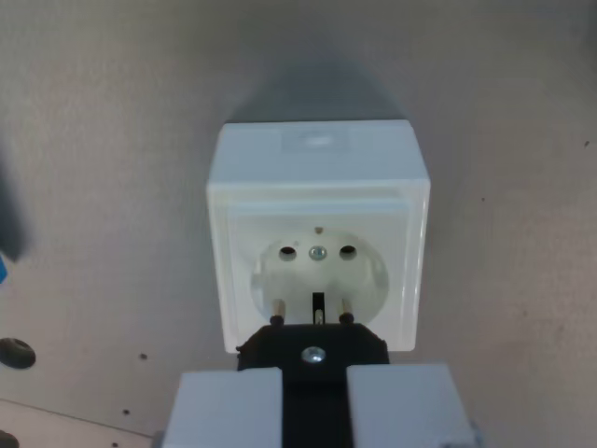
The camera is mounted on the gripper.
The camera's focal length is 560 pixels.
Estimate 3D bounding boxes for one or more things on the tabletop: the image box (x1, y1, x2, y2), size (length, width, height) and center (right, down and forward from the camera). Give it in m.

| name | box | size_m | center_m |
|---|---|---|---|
| white power socket | [207, 120, 430, 353] | [0.059, 0.057, 0.051] | [0.006, 0.001, 0.181] |

